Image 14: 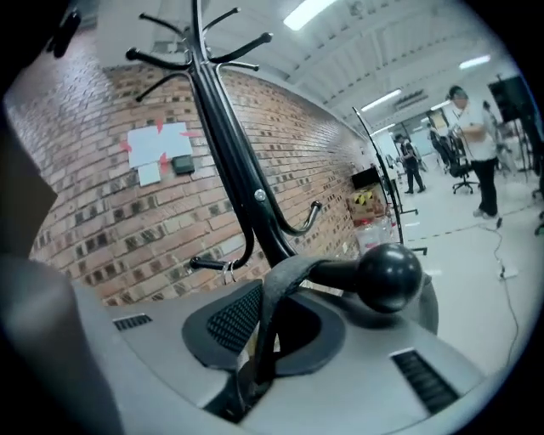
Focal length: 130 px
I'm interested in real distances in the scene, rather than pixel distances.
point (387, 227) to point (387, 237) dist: 5.1 in
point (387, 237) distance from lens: 55.8 in
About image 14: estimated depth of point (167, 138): 17.5 in
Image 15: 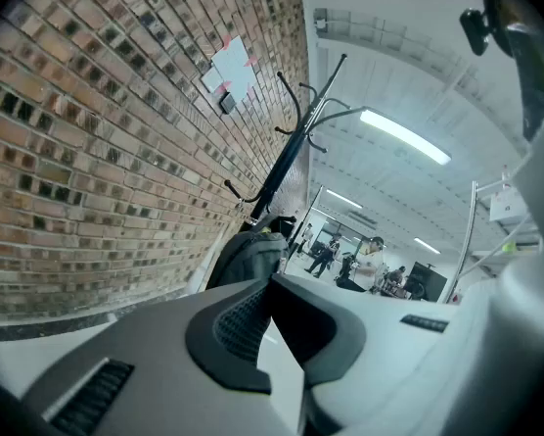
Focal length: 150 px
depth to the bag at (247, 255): 13.6 in
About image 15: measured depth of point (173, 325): 1.9 in
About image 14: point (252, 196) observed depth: 6.1 in
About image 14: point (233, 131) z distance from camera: 5.9 in
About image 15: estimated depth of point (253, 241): 14.3 in
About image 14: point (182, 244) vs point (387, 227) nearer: point (182, 244)
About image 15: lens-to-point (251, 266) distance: 13.4 in
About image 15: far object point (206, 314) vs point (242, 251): point (242, 251)
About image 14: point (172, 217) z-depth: 17.1 in
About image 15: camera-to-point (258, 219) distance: 18.7 in
